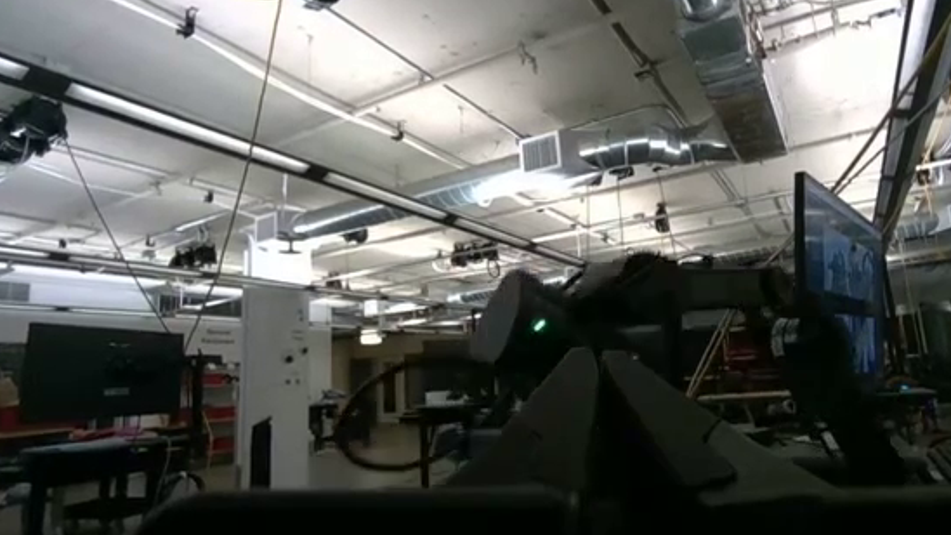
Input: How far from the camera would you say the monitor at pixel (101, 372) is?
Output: Estimated at 2026 mm.
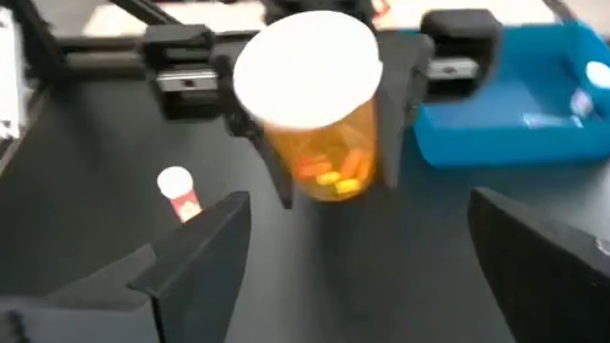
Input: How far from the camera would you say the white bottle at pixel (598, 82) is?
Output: Estimated at 454 mm.
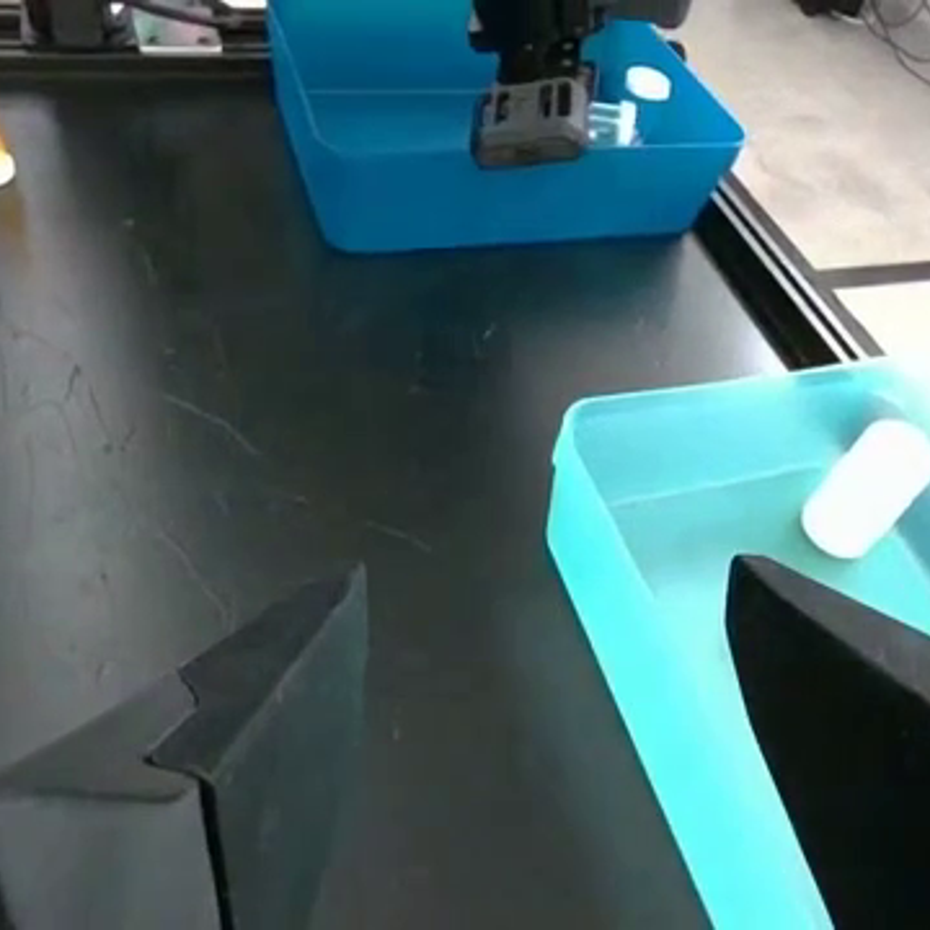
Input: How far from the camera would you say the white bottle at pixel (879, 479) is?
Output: Estimated at 350 mm.
